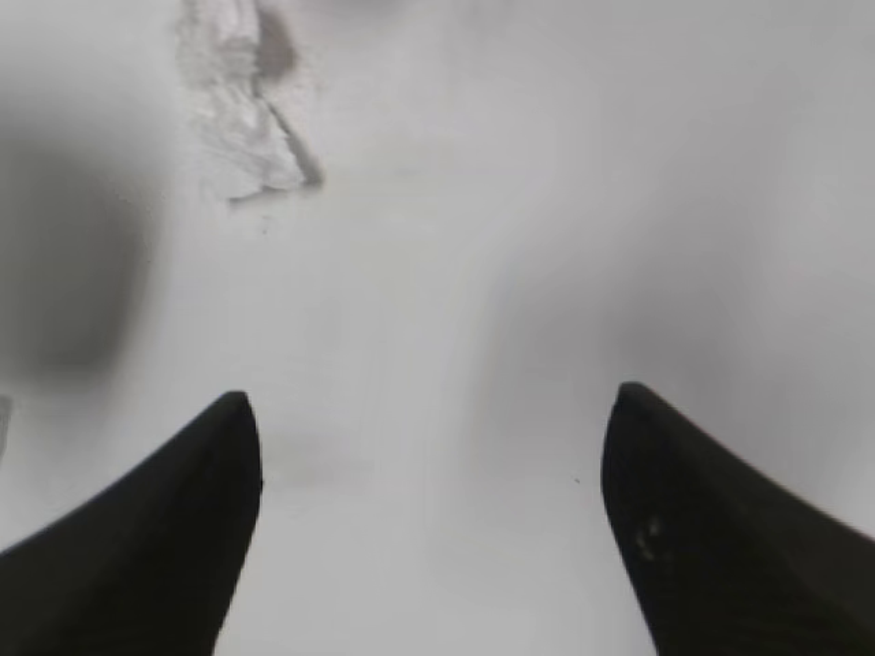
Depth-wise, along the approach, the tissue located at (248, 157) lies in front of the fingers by 18.3 cm.
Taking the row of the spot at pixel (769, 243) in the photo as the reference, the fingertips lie below it.
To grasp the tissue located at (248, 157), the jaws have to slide left.
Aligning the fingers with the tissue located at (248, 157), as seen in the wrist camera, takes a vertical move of 1.2 cm up.
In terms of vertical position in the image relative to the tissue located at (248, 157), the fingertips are further down.
